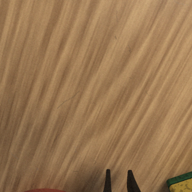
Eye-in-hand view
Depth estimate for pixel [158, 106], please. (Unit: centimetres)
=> Looks like 13.5cm.
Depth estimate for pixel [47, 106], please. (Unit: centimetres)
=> Looks like 13.7cm.
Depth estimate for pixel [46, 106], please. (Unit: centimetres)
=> Looks like 13.7cm.
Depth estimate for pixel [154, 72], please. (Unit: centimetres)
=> Looks like 12.8cm.
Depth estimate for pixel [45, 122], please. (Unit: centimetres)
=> Looks like 14.1cm.
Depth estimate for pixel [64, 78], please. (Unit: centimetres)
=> Looks like 13.0cm.
